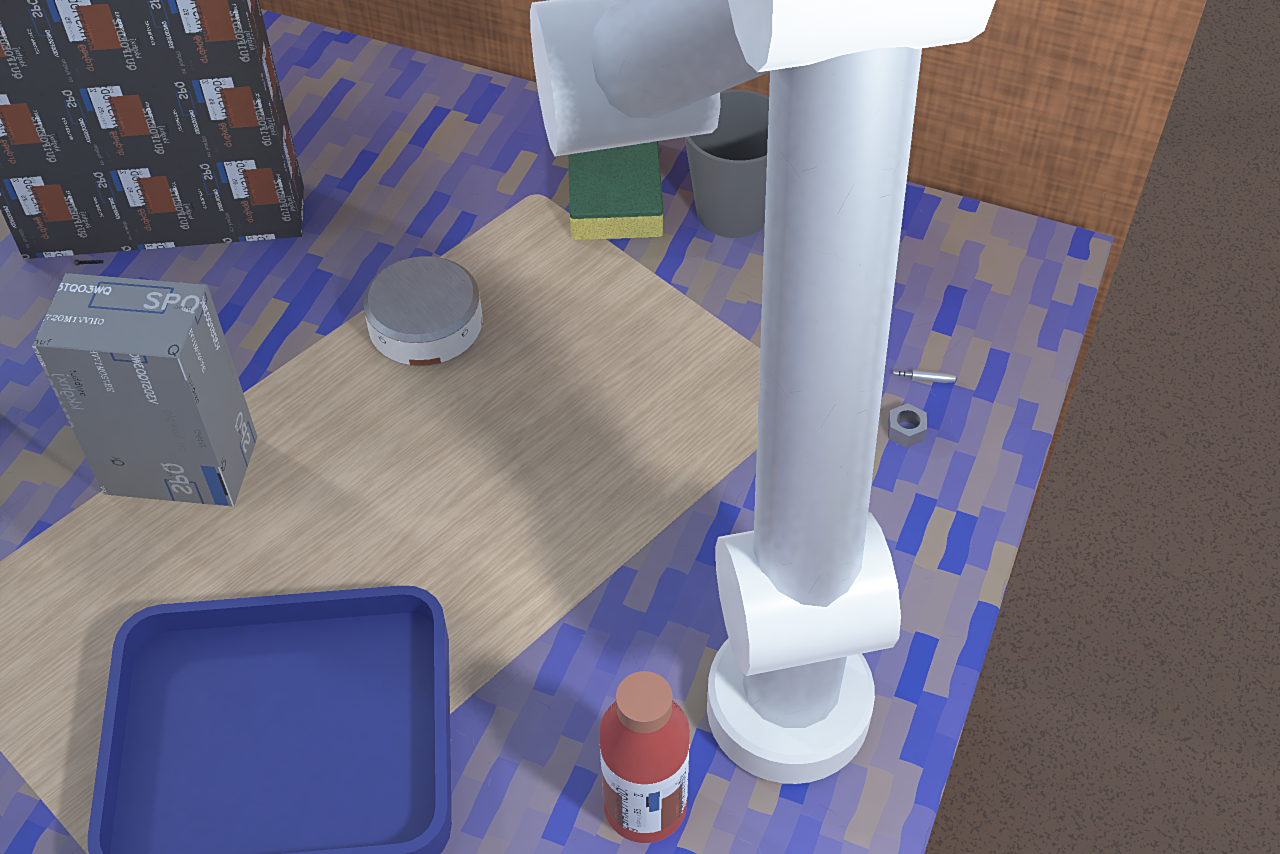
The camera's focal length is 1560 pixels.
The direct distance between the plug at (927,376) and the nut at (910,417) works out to 4.1 cm.
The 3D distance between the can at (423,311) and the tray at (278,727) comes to 32.4 cm.
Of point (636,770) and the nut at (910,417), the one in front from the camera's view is point (636,770).
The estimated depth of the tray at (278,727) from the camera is 96.7 cm.
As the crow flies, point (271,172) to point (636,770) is 56.9 cm.
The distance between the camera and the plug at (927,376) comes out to 113.1 cm.
